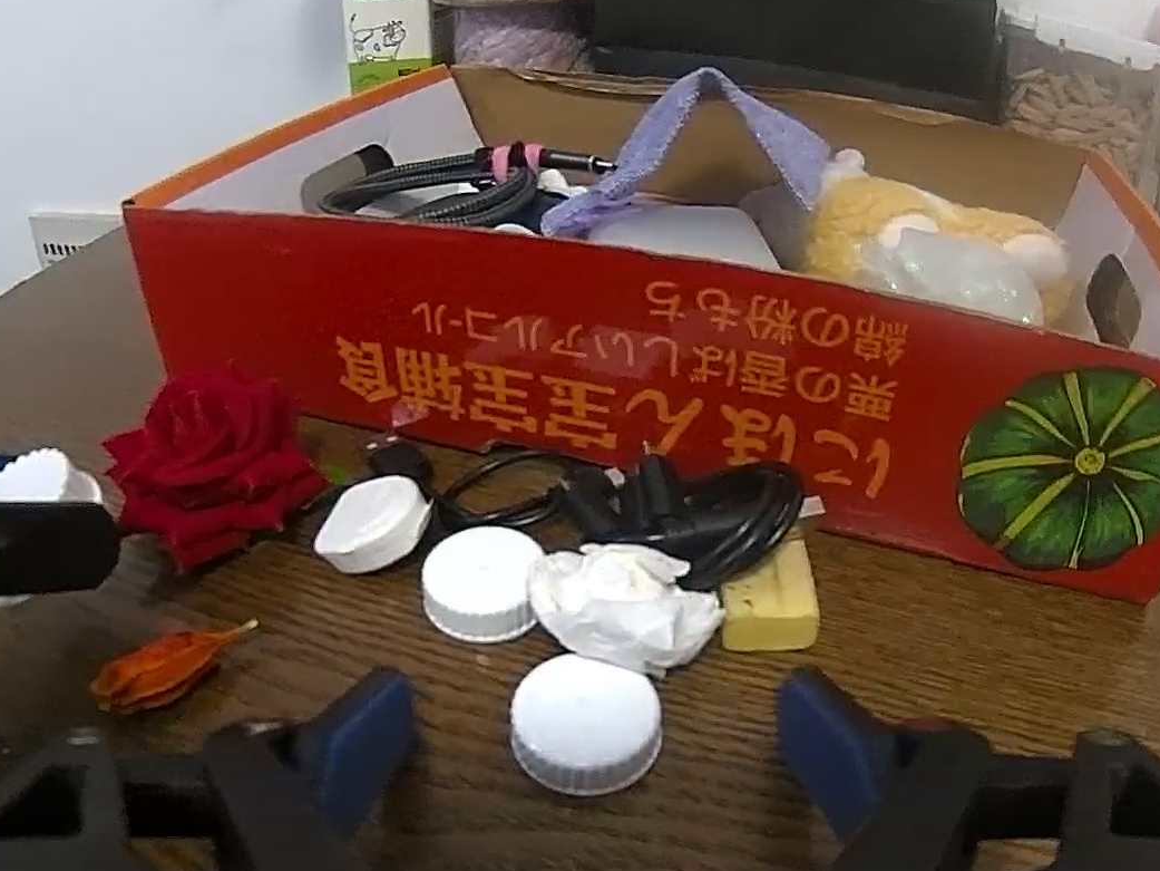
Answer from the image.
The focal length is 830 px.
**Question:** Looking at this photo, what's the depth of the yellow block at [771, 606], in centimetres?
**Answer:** 17.5 centimetres from the camera.

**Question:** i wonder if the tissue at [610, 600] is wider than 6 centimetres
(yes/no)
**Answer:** No.

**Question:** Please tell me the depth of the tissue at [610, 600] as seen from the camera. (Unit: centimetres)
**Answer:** Its depth is about 15.6 centimetres.

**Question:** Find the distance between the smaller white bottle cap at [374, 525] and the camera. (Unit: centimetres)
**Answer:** 19.4 centimetres or so.

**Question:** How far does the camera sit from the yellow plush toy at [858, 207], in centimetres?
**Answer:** The yellow plush toy at [858, 207] sits about 25.7 centimetres away.

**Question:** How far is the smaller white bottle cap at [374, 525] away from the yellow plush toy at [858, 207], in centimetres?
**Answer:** Roughly 18.5 centimetres.

